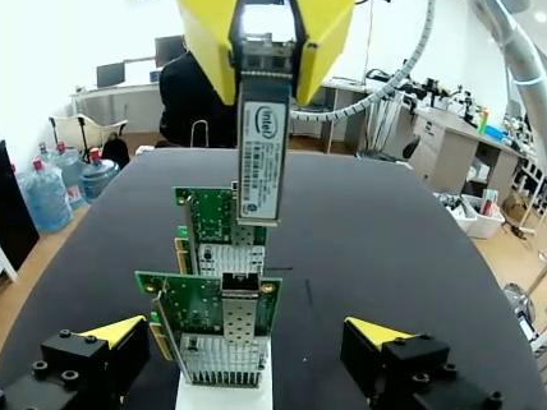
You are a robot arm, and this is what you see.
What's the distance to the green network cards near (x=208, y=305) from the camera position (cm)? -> The green network cards near (x=208, y=305) is at a depth of 12.0cm.
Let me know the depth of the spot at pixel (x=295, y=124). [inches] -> Seen from the camera, the spot at pixel (x=295, y=124) lies at a depth of 117.0in.
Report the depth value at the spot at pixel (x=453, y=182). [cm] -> The camera is separated from the spot at pixel (x=453, y=182) by 176.0cm.
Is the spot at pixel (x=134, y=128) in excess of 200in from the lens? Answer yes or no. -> no
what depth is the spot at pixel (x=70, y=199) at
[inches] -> In this image, the depth of the spot at pixel (x=70, y=199) is roughly 58.4in.
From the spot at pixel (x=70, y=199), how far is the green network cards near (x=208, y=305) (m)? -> The segment joining the spot at pixel (x=70, y=199) and the green network cards near (x=208, y=305) has a length of 1.931m.
